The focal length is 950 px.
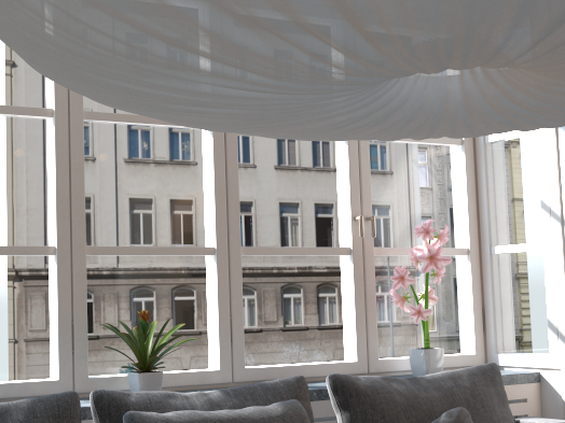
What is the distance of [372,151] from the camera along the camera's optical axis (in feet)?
177

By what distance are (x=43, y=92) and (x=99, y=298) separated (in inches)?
486

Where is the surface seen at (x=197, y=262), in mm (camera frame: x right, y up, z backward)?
(-4755, -2843, -53244)

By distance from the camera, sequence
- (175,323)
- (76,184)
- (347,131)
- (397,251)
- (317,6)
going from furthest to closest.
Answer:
(175,323) → (397,251) → (76,184) → (347,131) → (317,6)

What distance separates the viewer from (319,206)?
53.5 meters

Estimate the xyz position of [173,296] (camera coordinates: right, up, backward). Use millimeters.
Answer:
(-6122, -4764, -52935)

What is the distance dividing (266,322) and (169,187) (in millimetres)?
9348

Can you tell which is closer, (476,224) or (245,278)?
(476,224)

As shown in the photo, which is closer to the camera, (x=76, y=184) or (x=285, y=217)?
(x=76, y=184)

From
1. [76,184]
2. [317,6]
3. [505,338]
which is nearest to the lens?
[317,6]

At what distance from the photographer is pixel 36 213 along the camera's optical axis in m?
53.3

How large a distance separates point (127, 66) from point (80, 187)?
2370mm

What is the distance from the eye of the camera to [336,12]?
1.11 metres

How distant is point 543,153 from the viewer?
438 centimetres

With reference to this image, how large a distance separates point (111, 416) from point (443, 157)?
57584 millimetres

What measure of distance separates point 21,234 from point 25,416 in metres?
52.2

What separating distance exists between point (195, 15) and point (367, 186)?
3.28 m

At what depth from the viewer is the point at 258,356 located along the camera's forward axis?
5228 centimetres

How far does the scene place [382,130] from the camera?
175cm

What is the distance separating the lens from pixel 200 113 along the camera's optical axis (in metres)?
1.54

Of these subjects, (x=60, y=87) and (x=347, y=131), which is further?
(x=60, y=87)

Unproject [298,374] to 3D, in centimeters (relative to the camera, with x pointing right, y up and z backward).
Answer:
(6, -69, -406)

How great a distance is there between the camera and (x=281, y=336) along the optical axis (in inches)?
2065
